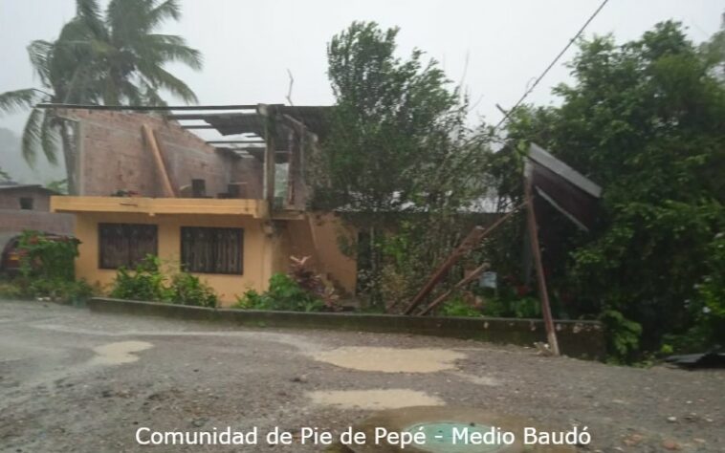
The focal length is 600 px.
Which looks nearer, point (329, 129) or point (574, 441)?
point (574, 441)

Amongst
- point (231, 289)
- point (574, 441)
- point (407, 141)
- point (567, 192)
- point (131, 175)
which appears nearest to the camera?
point (574, 441)

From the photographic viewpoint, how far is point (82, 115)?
14695 mm

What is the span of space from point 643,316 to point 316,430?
6807 millimetres

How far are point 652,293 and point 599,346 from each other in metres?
1.46

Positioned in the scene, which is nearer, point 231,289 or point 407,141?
point 407,141

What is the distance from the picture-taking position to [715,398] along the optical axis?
5445 millimetres

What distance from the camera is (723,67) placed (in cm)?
904

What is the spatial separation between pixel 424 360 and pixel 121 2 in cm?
1901

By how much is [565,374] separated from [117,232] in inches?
471

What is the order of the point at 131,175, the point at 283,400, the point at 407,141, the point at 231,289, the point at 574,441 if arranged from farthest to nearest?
the point at 131,175 > the point at 231,289 > the point at 407,141 > the point at 283,400 > the point at 574,441

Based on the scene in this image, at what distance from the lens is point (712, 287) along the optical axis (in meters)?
7.55

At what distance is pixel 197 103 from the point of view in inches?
850

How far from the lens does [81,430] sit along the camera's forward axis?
4.45 m

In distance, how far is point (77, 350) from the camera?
290 inches

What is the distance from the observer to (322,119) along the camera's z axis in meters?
12.8

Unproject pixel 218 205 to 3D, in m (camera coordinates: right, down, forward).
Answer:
(-3.19, -0.46, 13.22)

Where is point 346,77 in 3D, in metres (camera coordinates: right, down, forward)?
(-0.29, -2.77, 11.09)

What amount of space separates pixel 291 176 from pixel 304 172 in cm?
157

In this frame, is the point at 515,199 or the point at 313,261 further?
the point at 313,261

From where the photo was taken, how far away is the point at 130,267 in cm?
1480

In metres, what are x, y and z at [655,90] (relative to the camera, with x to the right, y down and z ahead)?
(4.33, -2.02, 8.82)

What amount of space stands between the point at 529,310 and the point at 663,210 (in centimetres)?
243
